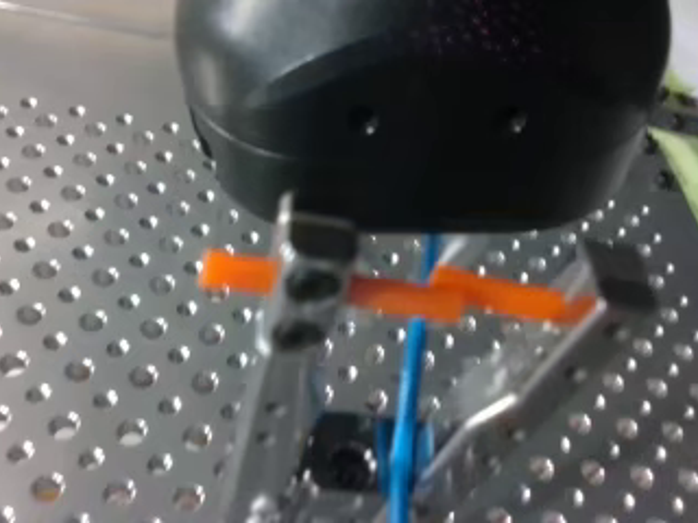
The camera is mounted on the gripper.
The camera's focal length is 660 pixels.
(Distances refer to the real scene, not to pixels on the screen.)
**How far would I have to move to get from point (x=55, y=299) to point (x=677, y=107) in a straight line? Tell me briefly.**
Straight line: 38.4 centimeters.

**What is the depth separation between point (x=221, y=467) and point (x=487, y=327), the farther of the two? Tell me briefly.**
6.0 centimeters behind.

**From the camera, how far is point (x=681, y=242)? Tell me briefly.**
Its depth is about 33.7 centimeters.

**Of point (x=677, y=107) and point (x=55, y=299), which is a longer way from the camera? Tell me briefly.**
Point (x=677, y=107) is more distant.

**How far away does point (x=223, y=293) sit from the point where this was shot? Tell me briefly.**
Looks like 25.2 centimeters.

